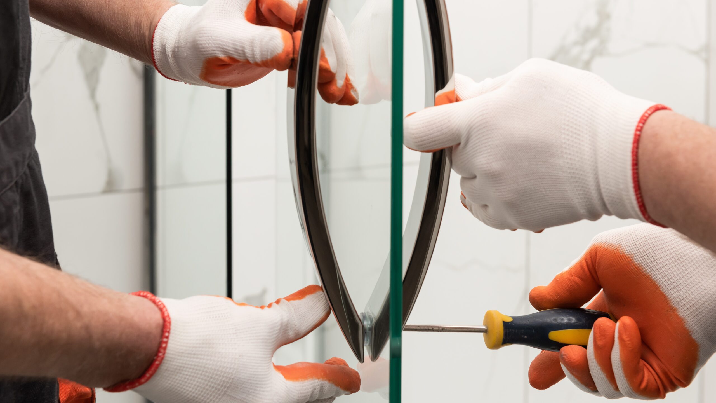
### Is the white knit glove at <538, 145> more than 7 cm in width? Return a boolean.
True

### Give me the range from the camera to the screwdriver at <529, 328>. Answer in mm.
~583 mm

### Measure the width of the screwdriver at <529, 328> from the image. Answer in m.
~0.026 m

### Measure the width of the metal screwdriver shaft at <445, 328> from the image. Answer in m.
~0.005 m

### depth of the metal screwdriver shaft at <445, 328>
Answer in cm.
~57.1 cm

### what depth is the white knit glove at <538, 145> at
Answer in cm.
~51.2 cm

